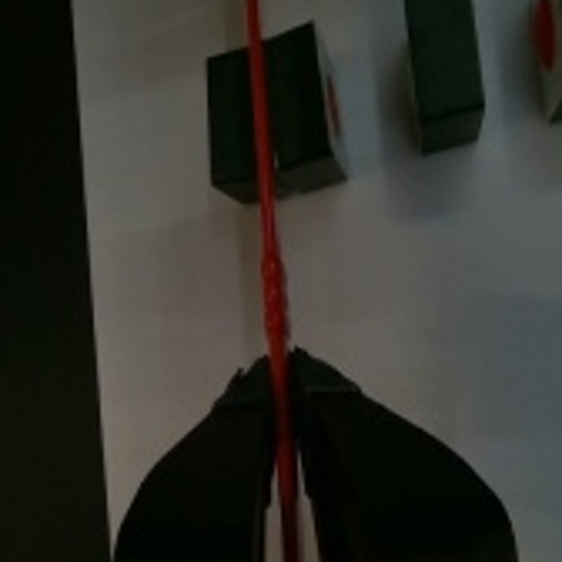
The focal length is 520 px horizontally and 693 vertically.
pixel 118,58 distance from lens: 10.0 inches.
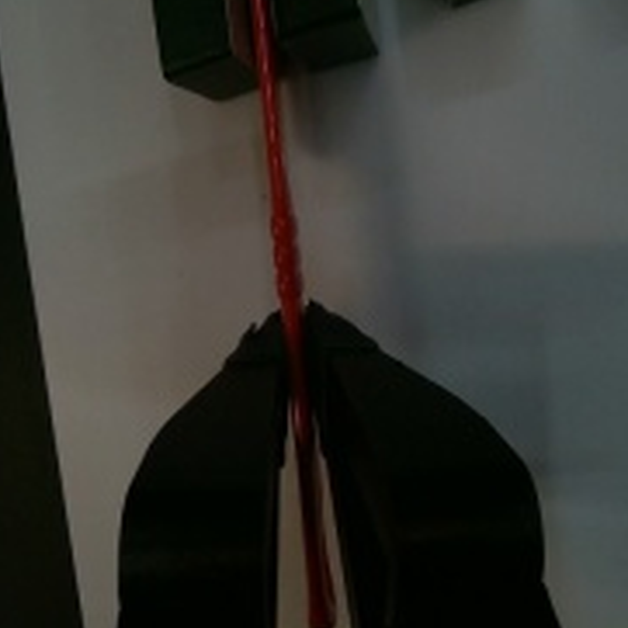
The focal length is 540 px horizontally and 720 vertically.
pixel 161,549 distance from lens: 2.7 inches.
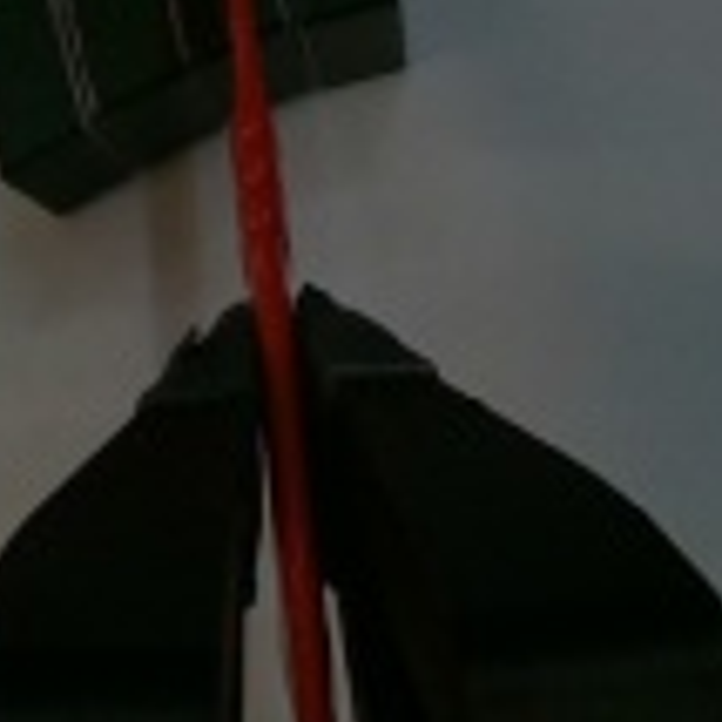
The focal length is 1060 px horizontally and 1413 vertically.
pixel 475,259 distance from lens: 9.2 inches.
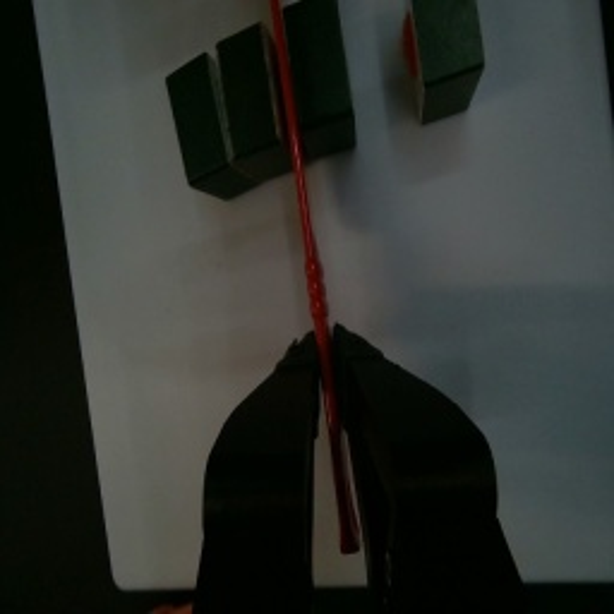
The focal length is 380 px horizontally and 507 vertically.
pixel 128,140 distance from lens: 7.9 inches.
